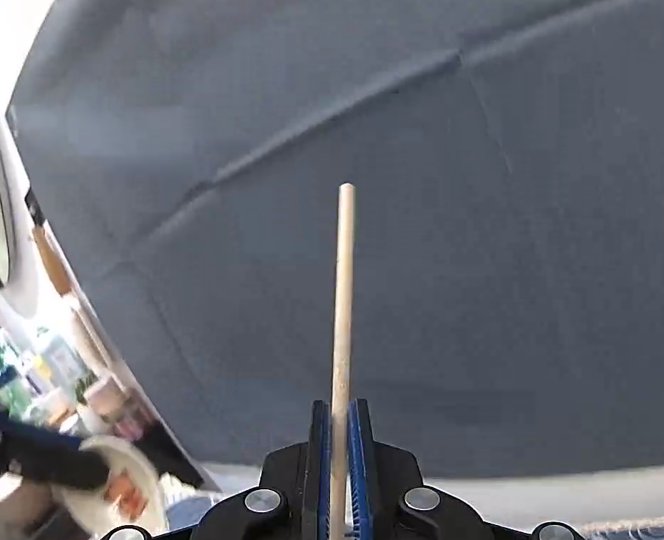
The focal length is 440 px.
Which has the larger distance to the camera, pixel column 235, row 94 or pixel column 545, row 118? pixel column 235, row 94
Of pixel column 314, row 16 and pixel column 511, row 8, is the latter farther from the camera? no
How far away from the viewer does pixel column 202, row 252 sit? 373 mm
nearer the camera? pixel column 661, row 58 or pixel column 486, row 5 pixel column 661, row 58
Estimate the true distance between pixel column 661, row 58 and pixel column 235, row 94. 264 mm
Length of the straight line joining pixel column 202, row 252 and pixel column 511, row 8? 304 mm
